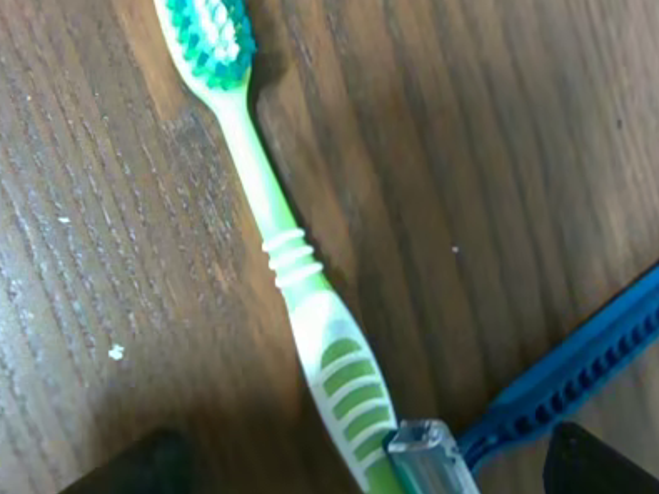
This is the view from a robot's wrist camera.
The spot at (546, 144) or the spot at (249, 276), which one's closer?
Closer: the spot at (249, 276)
What's the camera's distance to the spot at (256, 120)?
The spot at (256, 120) sits about 0.106m away.
How far from the spot at (249, 276) is the spot at (256, 120)?
My estimate is 0.030m.
Nearer to camera: the spot at (34, 414), or the spot at (616, 266)?
The spot at (34, 414).
the depth at the spot at (566, 389)?
0.120m, roughly.
How far does the spot at (417, 129) lie from the point of view of this shot?
The spot at (417, 129) sits about 0.116m away.
I'd like to know the distance between the spot at (566, 389) and the spot at (616, 266).
Just about 0.035m.
